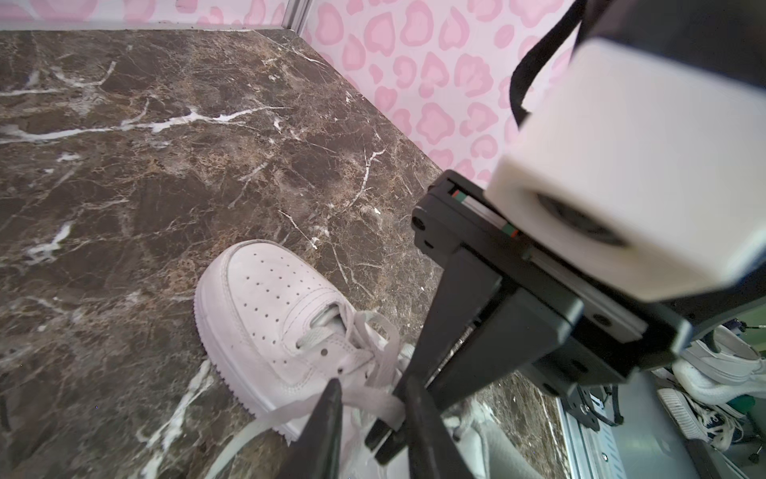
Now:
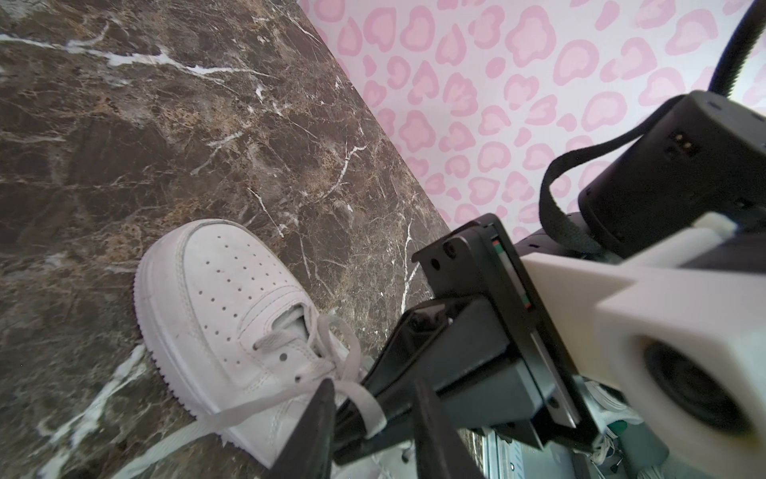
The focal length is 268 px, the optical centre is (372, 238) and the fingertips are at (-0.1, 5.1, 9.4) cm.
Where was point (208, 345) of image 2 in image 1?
[257, 350]
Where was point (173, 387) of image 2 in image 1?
[236, 393]
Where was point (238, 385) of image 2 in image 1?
[288, 383]
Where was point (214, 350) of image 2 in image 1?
[263, 354]
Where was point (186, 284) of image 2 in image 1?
[233, 299]
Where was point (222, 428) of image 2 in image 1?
[279, 424]
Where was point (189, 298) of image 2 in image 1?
[236, 311]
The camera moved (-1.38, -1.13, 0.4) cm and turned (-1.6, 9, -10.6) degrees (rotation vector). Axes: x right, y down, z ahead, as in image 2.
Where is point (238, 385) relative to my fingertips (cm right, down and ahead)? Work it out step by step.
Match in image 1: (288, 383)
Lens distortion: small, but non-square pixels can throw off triangulation
Depth by eye ≈ 14.1 cm
Right of the camera ≈ -7.0 cm
Down from the camera ≈ 7.2 cm
From the fingertips = (right, down, depth) - fingertips = (-7.0, 7.2, 14.1) - (-0.1, 5.1, 9.4) = (-6.9, 2.1, 4.7) cm
Between the fingers? no
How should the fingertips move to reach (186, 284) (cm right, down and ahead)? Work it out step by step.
Match in image 1: (233, 299)
Lens distortion: small
Corrected for the turn = (233, 299) rotated by (1.6, -9, 10.6) degrees = (166, 264)
Shift in x = 166 - 186 = -20 px
Pixels from centre = 166 - 372 = -206 px
Depth = (focal length · move right - pixels from centre · move ahead) / shift = (268 · (-1.38) - (-206) · 0.4) / (-20) = (-369.84 - (-82.4)) / (-20) = -287.44 / (-20) = 14.4 cm
Right of the camera ≈ -10.0 cm
Down from the camera ≈ 2.3 cm
From the fingertips = (right, down, depth) - fingertips = (-10.0, 2.3, 14.4) - (-0.1, 5.1, 9.4) = (-9.9, -2.8, 5.0) cm
Between the fingers? no
